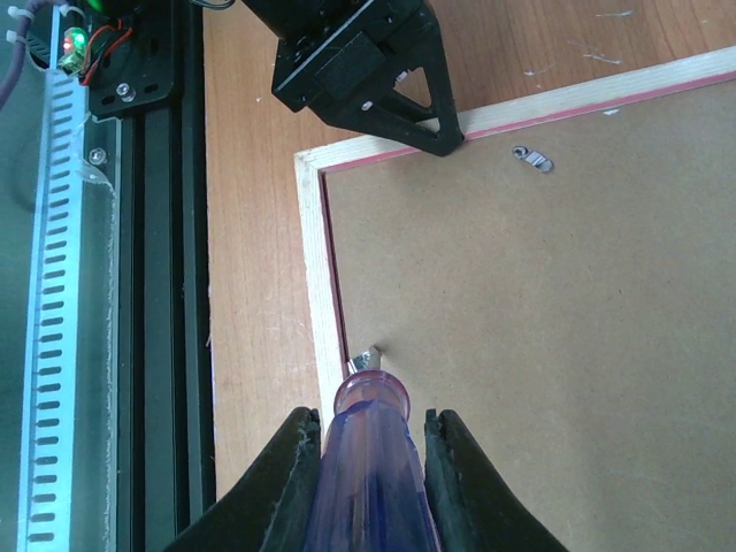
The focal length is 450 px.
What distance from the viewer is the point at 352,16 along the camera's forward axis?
0.166m

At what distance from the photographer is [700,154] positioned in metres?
0.228

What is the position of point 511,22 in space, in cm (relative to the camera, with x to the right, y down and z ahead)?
(8.9, -15.6, 27.6)

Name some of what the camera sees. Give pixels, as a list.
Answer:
- screwdriver (367, 506)

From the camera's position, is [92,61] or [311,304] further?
[92,61]

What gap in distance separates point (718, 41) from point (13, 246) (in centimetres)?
46.9

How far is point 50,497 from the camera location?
0.908 feet

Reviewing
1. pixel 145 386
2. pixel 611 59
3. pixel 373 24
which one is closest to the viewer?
pixel 373 24

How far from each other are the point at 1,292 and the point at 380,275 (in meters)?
0.275

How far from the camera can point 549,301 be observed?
0.230 m

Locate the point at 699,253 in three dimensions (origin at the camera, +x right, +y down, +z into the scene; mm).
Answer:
(163, -10, 219)

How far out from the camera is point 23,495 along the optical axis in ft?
0.923

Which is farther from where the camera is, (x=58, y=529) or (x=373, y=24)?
(x=58, y=529)

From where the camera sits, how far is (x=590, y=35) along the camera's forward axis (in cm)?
26.3

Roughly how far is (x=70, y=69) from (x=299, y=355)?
26.5 cm

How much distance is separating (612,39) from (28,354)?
0.421m

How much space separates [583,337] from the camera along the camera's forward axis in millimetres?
223

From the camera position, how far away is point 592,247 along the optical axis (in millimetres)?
230
